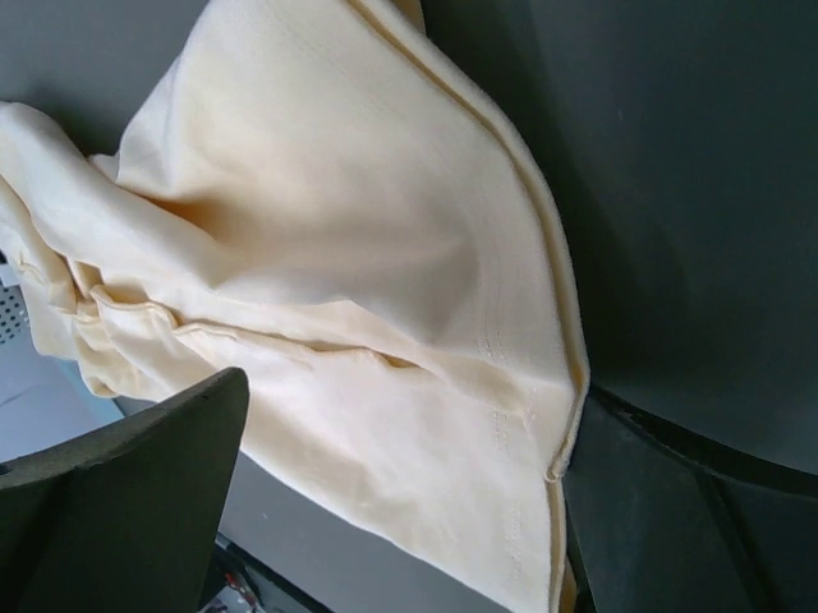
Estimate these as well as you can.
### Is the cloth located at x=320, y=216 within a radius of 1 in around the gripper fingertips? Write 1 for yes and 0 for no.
0

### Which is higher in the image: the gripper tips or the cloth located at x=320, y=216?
the cloth located at x=320, y=216

